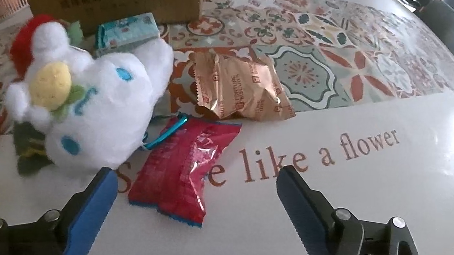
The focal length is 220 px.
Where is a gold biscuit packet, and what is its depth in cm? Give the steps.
Position in the image: (240, 90)
Endpoints: (241, 117), (244, 58)
Span in pixels = √((244 - 241)² + (117 - 58)²) = 59 px
Actual span ≈ 4.7 cm
Distance = focal length × actual span / span in pixels = 220 × 4.7 / 59 = 17.5 cm
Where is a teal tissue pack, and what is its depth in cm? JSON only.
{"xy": [128, 31], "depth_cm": 22.1}
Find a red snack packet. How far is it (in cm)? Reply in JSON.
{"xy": [189, 165], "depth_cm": 12.9}
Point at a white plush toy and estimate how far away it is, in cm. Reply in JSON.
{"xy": [99, 104], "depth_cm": 10.8}
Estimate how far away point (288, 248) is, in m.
0.116
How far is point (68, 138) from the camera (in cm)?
10.4
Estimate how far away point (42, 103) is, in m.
0.101
